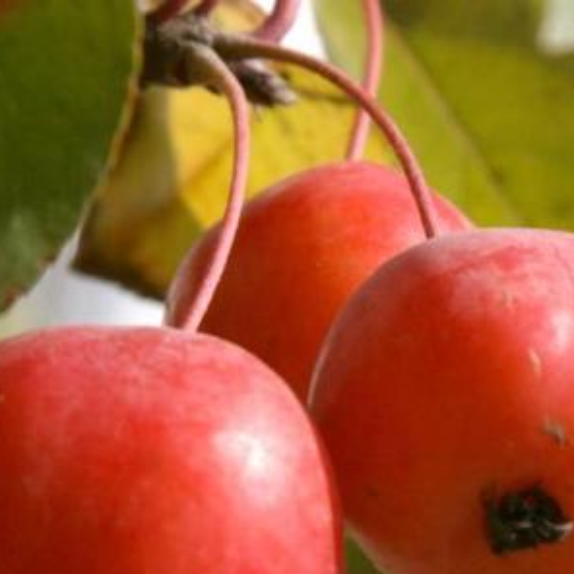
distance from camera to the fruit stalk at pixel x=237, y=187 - 8.1 inches
